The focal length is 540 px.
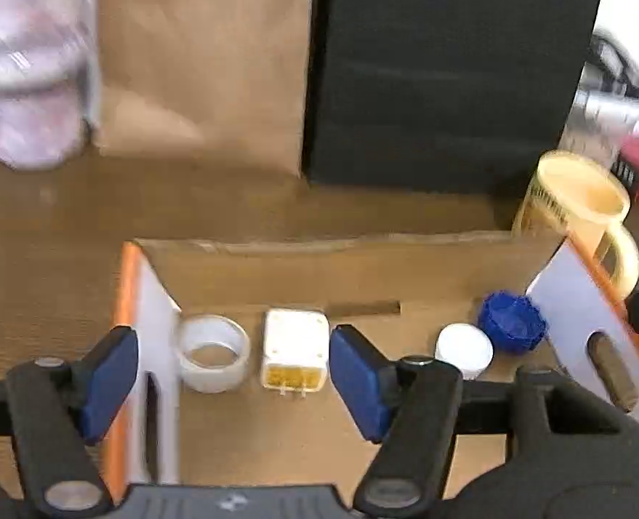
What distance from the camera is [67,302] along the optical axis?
371 millimetres

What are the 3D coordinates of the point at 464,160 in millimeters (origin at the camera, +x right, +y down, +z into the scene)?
(146, -95, 520)

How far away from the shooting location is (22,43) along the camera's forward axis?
38.4cm

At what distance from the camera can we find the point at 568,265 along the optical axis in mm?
402

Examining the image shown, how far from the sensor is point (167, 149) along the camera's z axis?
1.684ft

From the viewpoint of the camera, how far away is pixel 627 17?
21.42 inches

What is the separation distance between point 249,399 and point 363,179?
0.264 meters

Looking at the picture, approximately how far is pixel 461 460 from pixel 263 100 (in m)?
0.353

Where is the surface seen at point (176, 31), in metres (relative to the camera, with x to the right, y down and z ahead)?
(-0.128, -0.208, 0.454)

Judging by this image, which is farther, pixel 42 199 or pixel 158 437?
pixel 42 199

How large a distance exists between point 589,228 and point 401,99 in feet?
0.667

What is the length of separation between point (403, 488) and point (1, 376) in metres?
0.334

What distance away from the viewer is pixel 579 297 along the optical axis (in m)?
0.388

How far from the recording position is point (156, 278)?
1.120 ft

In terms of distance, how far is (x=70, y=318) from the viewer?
360 millimetres

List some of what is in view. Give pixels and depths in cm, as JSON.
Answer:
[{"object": "open cardboard box", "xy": [355, 256], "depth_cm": 37.3}, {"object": "tape roll", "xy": [213, 353], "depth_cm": 34.0}, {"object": "white cap", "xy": [464, 347], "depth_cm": 37.4}, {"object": "white plug adapter", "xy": [294, 347], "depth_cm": 33.5}, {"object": "blue cap", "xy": [512, 320], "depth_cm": 39.7}]

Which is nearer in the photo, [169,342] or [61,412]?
[61,412]

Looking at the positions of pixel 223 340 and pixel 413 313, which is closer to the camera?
pixel 223 340
